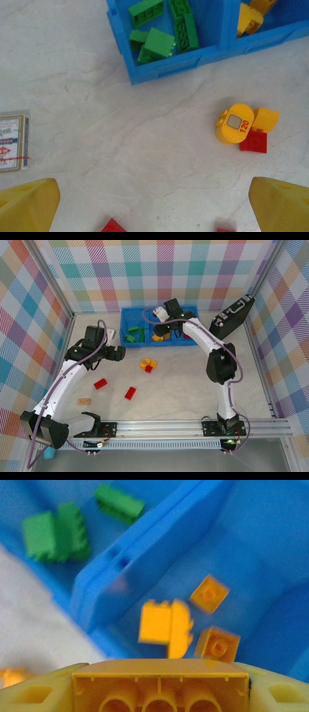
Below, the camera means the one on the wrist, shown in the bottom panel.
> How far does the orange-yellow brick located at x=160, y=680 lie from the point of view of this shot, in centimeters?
6.8 centimeters
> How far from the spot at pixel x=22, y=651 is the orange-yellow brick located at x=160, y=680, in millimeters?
236 millimeters
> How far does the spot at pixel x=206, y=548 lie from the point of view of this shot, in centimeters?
27.2 centimeters
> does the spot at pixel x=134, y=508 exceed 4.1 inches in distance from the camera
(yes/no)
yes
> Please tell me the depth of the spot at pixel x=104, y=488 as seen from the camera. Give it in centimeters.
25.4 centimeters
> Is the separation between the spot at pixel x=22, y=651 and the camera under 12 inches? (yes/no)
yes
